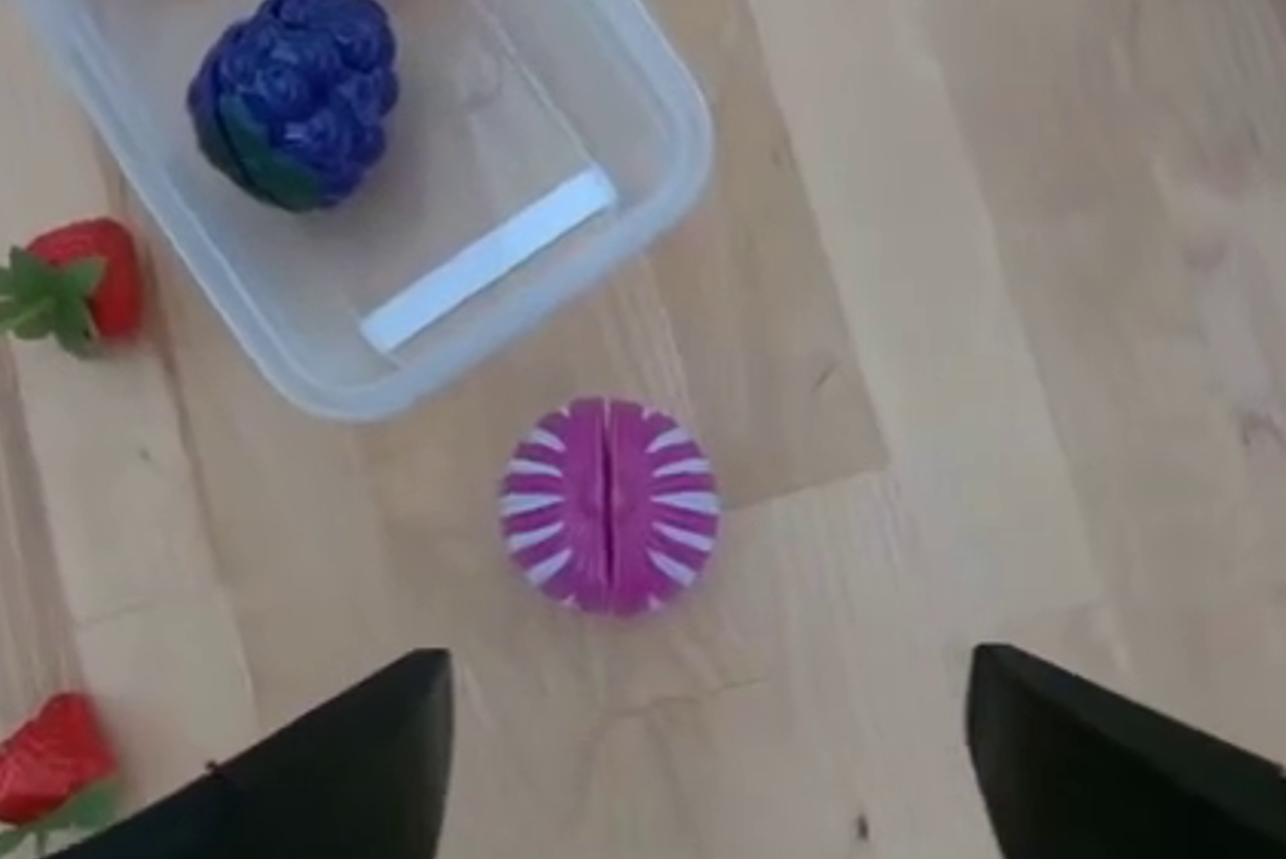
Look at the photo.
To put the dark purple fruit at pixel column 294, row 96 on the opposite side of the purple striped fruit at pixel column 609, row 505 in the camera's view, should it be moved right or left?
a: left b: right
b
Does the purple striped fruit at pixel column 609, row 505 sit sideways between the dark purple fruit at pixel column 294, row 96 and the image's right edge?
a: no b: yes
b
